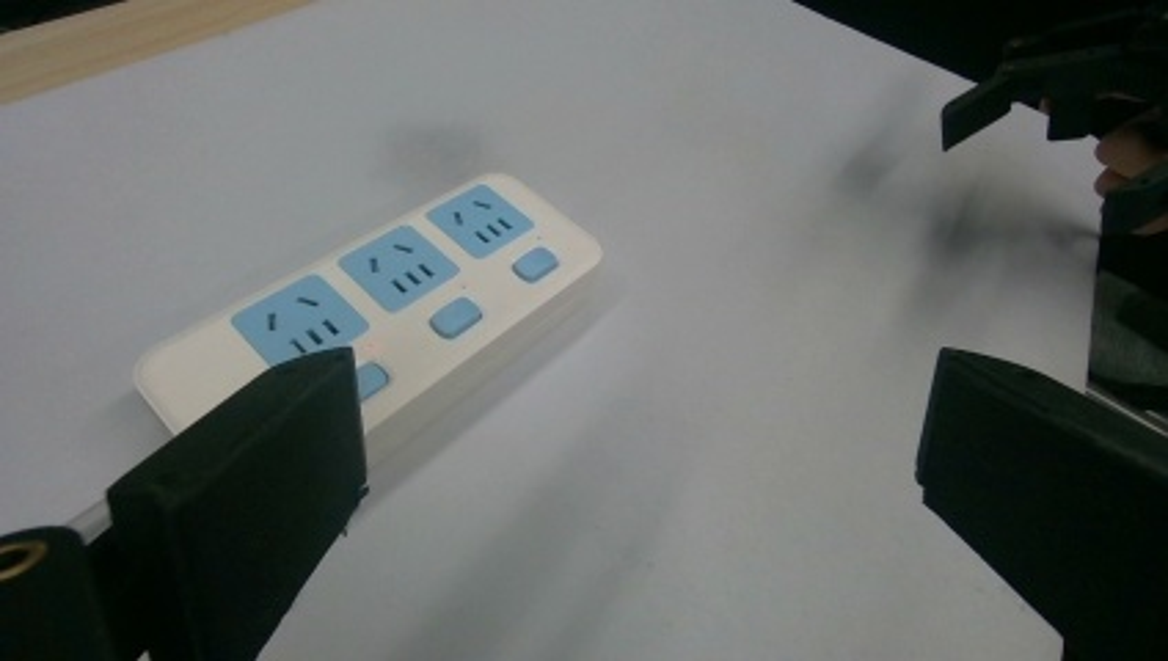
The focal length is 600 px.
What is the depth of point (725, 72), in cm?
42.3
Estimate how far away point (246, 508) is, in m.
0.06
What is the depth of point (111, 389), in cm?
21.2
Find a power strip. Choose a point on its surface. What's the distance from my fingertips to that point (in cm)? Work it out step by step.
Where the fingertips would meet: at (635, 370), depth ≈ 11.4 cm
Power strip: at (444, 290), depth ≈ 22.8 cm
Forward = object depth − fingertip depth = 22.8 − 11.4 = 11.4 cm
Right of the fingertips ≈ -6.3 cm
Down from the fingertips ≈ -2.3 cm
Total distance = √(forward² + right² + down²) = √(11.4² + (-6.3)² + (-2.3)²) = 13.2 cm
